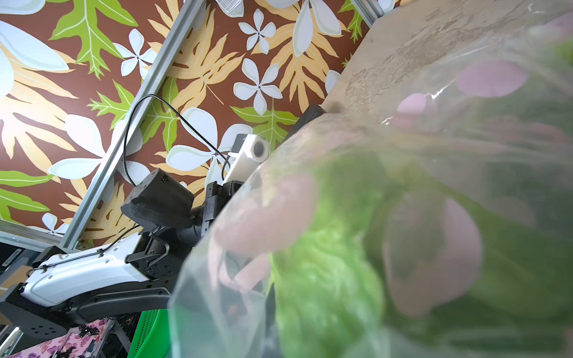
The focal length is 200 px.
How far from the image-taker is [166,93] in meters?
0.535

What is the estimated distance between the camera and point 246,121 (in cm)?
62.5

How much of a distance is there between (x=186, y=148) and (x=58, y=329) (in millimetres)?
420

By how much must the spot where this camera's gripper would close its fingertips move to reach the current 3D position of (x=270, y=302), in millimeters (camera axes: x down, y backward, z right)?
(18, -23, -9)

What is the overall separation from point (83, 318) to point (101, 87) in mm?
465

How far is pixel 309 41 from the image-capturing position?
0.604 metres

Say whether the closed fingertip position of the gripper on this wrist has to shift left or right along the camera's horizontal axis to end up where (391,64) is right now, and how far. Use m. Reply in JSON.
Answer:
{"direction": "right", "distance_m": 0.233}

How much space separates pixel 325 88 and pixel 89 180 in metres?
0.731

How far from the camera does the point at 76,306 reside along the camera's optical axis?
0.328 m

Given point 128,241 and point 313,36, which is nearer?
point 128,241

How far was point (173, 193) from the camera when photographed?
264 millimetres

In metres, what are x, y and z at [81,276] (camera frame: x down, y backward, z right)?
(0.135, -0.296, -0.302)

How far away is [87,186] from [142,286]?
1.290 feet

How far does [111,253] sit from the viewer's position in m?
0.301

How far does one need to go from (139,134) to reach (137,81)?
12.6 cm

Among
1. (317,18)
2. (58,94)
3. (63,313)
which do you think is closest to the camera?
(63,313)

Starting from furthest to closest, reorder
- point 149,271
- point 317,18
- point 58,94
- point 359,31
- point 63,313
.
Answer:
point 359,31 → point 317,18 → point 58,94 → point 63,313 → point 149,271

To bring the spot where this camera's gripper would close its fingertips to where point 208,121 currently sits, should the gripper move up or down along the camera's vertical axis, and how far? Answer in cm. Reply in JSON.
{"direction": "up", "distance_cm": 20.6}

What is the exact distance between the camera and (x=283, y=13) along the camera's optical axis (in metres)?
0.557

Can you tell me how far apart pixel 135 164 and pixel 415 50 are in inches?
28.91

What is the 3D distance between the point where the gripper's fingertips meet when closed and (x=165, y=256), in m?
0.259

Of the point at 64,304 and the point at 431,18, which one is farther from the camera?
the point at 431,18

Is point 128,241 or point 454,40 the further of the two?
point 454,40

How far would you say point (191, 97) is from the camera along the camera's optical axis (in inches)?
21.91

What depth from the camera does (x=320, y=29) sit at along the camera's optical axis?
60.1cm

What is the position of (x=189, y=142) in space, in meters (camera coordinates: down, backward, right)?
(-0.100, -0.593, -0.283)

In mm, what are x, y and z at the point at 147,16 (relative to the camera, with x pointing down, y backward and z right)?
(-356, -471, -325)
